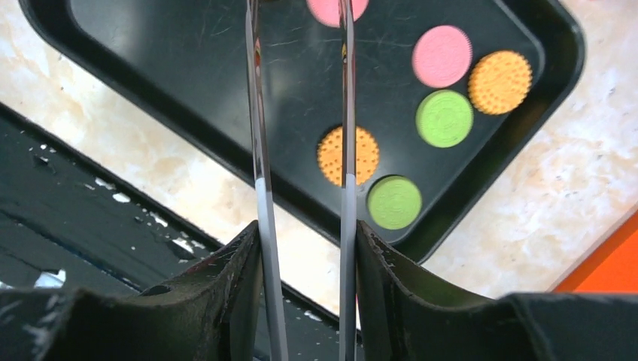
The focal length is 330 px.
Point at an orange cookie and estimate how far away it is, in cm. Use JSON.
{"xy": [501, 73], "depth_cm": 25.1}
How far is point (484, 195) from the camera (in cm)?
25.9
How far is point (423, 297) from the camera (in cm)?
6.8
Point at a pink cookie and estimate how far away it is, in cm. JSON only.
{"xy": [442, 56], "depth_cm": 24.7}
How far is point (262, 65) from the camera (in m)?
0.242
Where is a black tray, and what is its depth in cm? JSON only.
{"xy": [162, 48], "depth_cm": 23.2}
